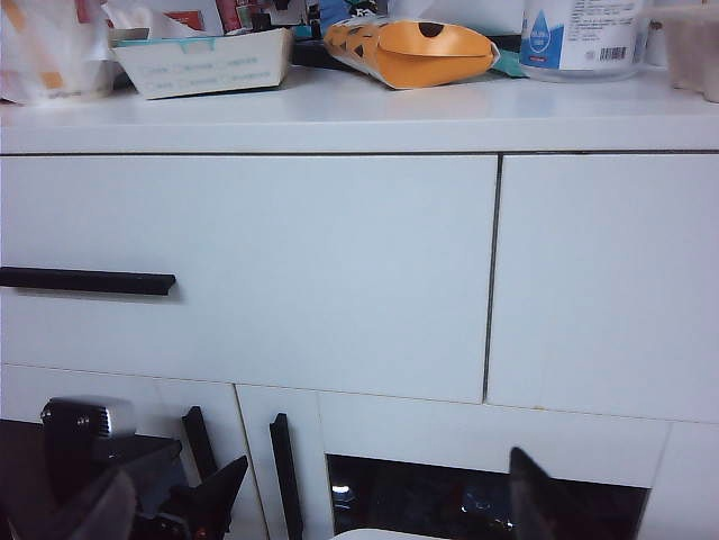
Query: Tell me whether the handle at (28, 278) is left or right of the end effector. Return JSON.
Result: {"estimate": "left"}
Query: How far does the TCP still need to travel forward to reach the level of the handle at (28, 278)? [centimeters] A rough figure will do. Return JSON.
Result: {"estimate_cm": 25}
